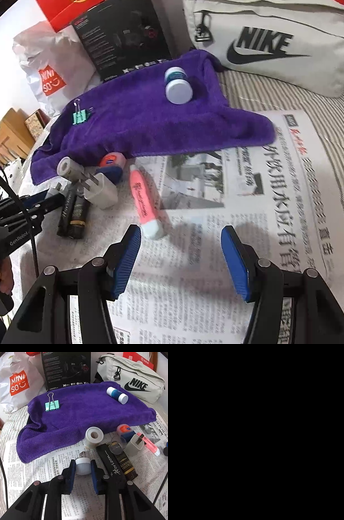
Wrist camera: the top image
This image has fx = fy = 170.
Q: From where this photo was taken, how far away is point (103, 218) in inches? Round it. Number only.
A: 7
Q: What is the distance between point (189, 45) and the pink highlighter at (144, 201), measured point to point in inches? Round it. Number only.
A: 18
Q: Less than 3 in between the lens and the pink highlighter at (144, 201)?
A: Nope
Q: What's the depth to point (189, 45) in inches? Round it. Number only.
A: 15
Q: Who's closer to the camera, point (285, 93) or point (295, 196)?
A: point (295, 196)
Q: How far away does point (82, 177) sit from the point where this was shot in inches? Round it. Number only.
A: 9
